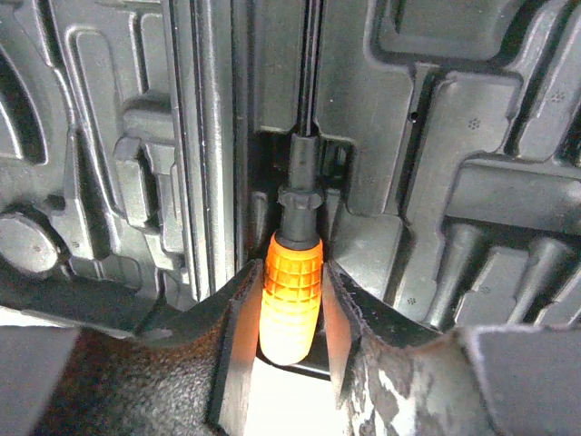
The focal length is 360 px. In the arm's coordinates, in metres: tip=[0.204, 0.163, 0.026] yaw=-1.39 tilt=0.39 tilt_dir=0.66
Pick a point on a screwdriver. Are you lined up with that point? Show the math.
Screwdriver: at (291, 292)
Where the gripper would land: (292, 266)
Offset right in the image ≈ 0.002 m
Offset up in the image ≈ -0.003 m
Image right, in the arm's axes = (cos(yaw), sin(yaw)) = (cos(-1.39), sin(-1.39)) = (0.180, -0.984)
Image up, in the arm's axes = (-sin(yaw), cos(yaw)) = (0.984, 0.180)
Move = offset right × image right + offset up × image up = 0.002 × (0.180, -0.984) + (-0.003) × (0.984, 0.180) = (-0.003, -0.003) m
New position = tip + move = (0.204, 0.163) + (-0.003, -0.003) = (0.201, 0.160) m
Length of the move = √((-0.003)² + (-0.003)²) = 0.004 m
Lined up (within 0.02 m)? 0.004 < 0.02, so yes
